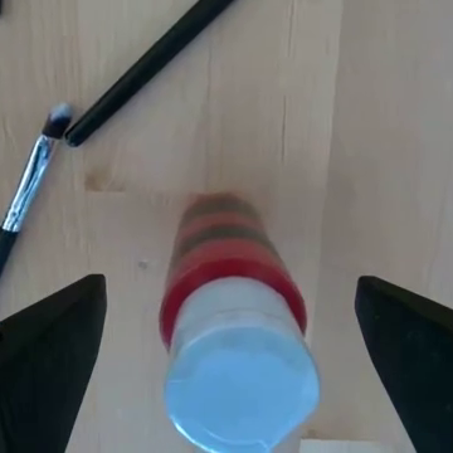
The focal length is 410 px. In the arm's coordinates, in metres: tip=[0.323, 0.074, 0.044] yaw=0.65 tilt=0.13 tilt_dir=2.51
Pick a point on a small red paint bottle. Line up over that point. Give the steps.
Small red paint bottle: at (233, 269)
Spot straight below the gripper: (237, 293)
Gap right in the picture: about -0.002 m
Gap up in the picture: about 0.013 m
Picture right, in the arm's axes = (cos(yaw), sin(yaw)) = (cos(0.65), sin(0.65)) = (0.796, 0.605)
Picture up, in the arm's axes = (-sin(yaw), cos(yaw)) = (-0.605, 0.796)
Move = gap right * picture right + gap up * picture up = -0.002 * (0.796, 0.605) + 0.013 * (-0.605, 0.796) = (-0.009, 0.009) m
Target = tip + move = (0.323, 0.074) + (-0.009, 0.009) = (0.314, 0.083) m
Distance to move = sqrt((-0.009)^2 + 0.009^2) = 0.013 m
Lined up already (within 0.02 m)? 0.013 < 0.02, so yes
